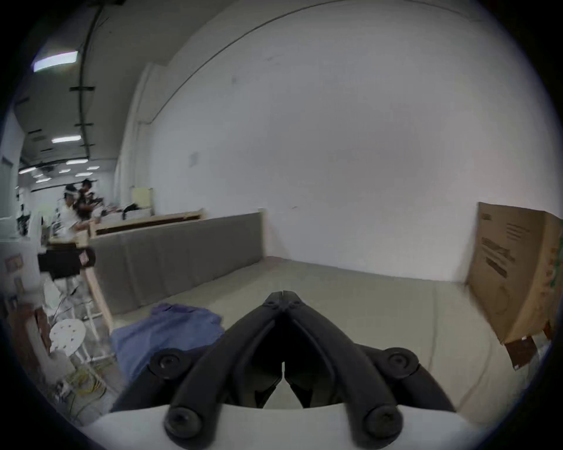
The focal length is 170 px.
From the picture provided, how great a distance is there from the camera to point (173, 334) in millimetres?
427

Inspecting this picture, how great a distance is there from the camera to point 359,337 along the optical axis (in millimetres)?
439

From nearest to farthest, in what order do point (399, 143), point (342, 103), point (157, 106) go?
point (399, 143) → point (342, 103) → point (157, 106)

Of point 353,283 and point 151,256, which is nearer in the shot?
point 151,256

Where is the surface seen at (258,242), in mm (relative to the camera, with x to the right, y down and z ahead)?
(-173, 130, 1228)

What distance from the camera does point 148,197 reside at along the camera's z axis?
9.351 ft

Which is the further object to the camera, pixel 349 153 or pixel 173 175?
pixel 173 175

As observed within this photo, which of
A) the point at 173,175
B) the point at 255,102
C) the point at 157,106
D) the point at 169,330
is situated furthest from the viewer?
the point at 157,106

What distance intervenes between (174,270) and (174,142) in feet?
8.044

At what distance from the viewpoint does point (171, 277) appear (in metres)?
0.679

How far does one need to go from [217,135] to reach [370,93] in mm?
1469

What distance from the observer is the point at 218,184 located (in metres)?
1.582

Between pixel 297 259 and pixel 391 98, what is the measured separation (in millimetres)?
1291

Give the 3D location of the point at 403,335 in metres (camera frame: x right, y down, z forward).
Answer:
(0.425, 0.384, 0.390)

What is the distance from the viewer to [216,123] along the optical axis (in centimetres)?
151.3

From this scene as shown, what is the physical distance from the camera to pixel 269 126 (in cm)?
117.4

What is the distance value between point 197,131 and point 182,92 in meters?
1.347

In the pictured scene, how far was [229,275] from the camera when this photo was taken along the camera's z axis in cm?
96.8

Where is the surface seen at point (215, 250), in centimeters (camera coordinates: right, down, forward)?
(-38.1, 14.4, 90.3)

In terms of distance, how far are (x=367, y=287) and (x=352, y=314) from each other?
255 mm

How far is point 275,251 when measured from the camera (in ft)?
4.291

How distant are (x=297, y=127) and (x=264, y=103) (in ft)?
1.407

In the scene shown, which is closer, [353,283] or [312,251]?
[353,283]
